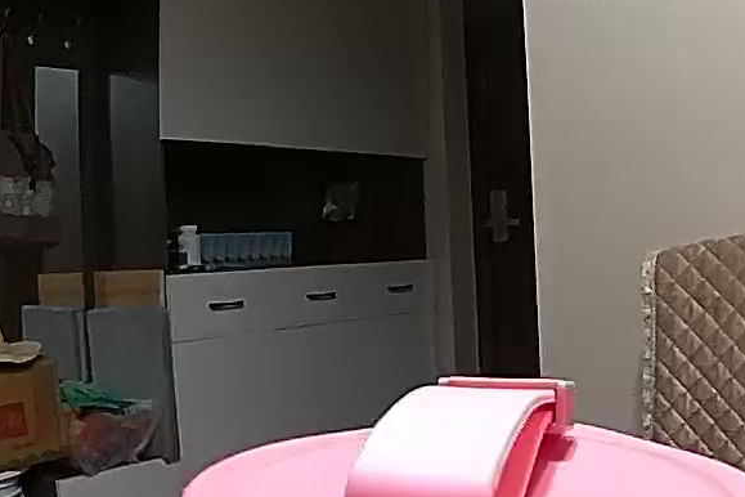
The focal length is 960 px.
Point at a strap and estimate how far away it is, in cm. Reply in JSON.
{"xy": [445, 465], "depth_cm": 11.5}
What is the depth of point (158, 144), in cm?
236.5
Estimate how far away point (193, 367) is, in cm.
242.1
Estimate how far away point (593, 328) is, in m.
1.498
